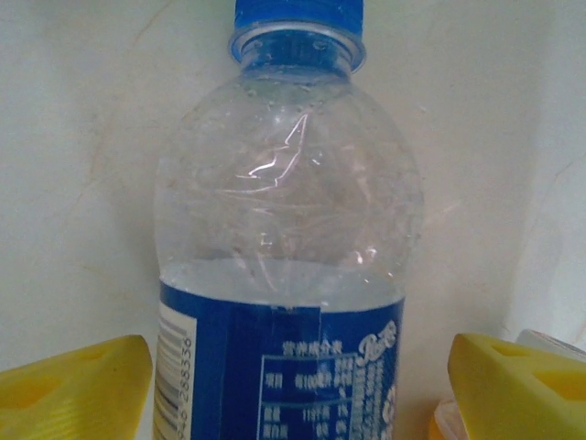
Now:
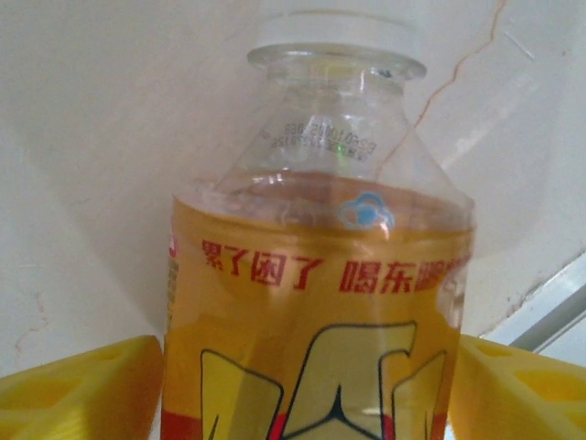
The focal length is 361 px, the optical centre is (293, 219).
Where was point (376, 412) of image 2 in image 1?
out of view
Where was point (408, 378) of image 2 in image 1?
out of view
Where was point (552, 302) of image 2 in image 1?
out of view
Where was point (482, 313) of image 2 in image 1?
out of view
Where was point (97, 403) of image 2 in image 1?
on the gripper
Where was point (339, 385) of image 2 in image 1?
out of view
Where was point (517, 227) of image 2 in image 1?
out of view
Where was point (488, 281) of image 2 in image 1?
out of view
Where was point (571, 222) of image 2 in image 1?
out of view
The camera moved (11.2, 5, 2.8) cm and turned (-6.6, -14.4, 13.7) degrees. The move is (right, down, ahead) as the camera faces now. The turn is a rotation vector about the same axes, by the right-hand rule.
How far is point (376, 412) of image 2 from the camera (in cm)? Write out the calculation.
Match in image 1: out of view, so can't triangulate
Depth ≈ 6.2 cm
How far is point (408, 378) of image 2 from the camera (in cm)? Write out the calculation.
Match in image 1: out of view, so can't triangulate
Depth ≈ 6.5 cm
